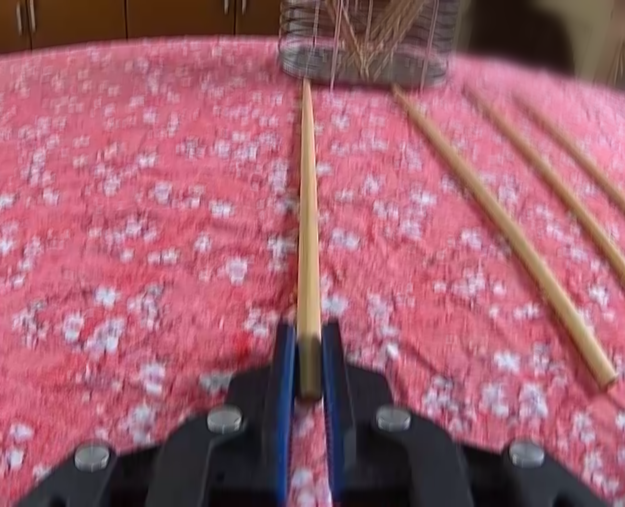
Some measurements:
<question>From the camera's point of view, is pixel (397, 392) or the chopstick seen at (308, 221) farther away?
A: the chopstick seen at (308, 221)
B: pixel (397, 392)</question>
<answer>A: the chopstick seen at (308, 221)</answer>
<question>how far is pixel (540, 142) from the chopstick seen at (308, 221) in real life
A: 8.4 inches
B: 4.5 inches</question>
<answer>A: 8.4 inches</answer>
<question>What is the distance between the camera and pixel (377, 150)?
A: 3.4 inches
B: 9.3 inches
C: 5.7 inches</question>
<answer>B: 9.3 inches</answer>
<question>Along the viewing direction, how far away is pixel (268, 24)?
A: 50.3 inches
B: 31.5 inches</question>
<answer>A: 50.3 inches</answer>
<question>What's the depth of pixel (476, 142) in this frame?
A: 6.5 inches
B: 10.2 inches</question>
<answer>B: 10.2 inches</answer>
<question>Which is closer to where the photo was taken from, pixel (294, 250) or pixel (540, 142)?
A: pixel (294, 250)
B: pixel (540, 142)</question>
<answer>A: pixel (294, 250)</answer>
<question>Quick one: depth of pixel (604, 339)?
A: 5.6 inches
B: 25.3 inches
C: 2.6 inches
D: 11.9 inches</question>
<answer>A: 5.6 inches</answer>
